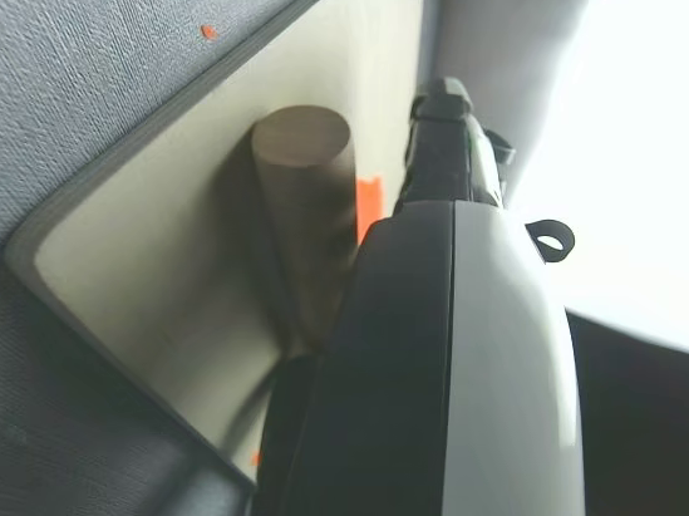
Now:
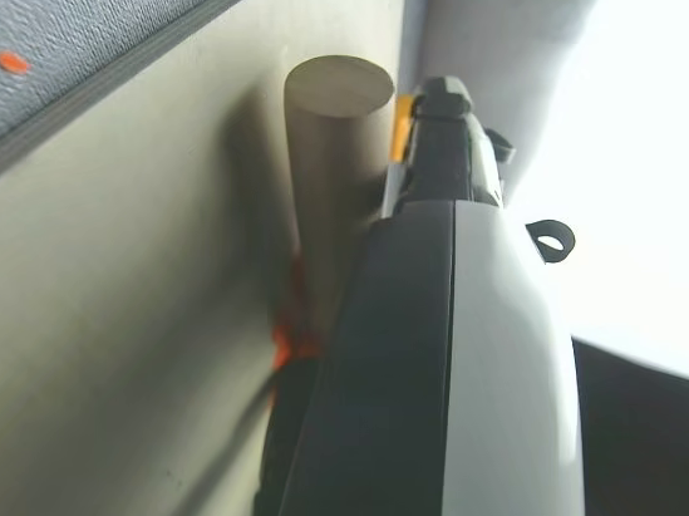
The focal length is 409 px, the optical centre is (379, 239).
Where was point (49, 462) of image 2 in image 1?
[198, 296]
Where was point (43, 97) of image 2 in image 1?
[215, 49]
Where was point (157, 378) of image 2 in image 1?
[254, 264]
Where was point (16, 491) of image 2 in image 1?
[182, 308]
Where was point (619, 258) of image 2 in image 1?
[618, 239]
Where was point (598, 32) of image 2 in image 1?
[591, 27]
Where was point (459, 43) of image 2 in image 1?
[469, 40]
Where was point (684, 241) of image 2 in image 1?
[678, 221]
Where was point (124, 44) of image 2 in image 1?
[254, 20]
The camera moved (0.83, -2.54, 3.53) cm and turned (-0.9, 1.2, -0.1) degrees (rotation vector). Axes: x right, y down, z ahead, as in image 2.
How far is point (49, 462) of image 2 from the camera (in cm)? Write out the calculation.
Match in image 1: (198, 296)
Lens distortion: too large to triangulate
Estimated depth ≈ 6.7 cm
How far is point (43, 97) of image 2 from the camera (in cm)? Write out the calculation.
Match in image 1: (215, 49)
Lens distortion: too large to triangulate
Estimated depth ≈ 5.7 cm
